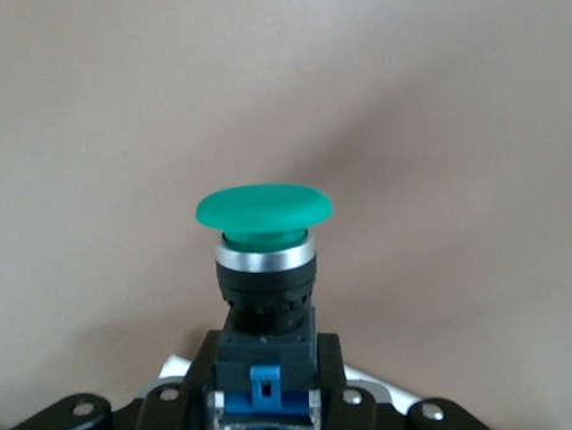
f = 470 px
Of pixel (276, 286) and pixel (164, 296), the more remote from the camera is pixel (164, 296).
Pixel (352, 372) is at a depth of 52.5 centimeters.
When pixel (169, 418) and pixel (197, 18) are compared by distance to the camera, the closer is pixel (169, 418).
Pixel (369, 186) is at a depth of 44.8 centimeters.
